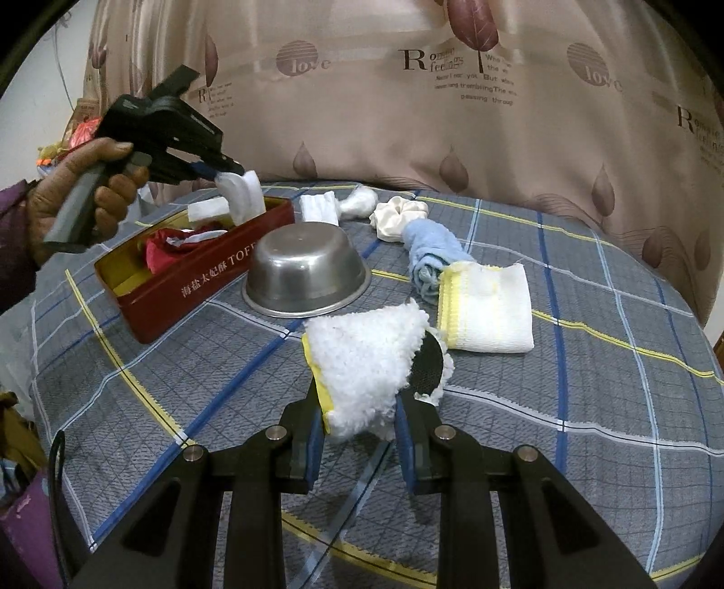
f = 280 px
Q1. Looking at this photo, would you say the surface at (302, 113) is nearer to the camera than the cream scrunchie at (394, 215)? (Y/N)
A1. N

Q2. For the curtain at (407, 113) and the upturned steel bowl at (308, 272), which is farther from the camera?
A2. The curtain is further.

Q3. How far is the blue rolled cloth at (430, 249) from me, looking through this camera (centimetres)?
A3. About 22.4 cm.

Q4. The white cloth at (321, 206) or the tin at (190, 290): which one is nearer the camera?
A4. Closer: the tin

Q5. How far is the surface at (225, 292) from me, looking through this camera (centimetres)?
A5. About 25.5 cm.

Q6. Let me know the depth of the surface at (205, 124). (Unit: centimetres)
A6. Estimated at 19.0 cm.

